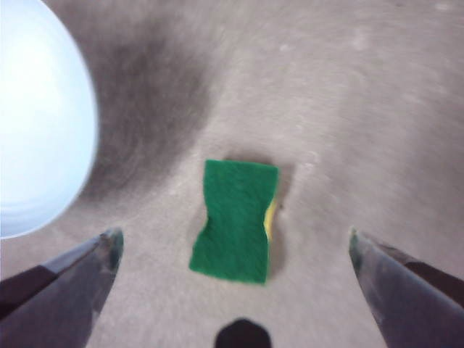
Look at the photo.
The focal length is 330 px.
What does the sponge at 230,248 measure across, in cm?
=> 5.6 cm
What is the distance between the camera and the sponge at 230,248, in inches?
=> 10.5 in
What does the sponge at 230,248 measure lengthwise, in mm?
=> 97 mm
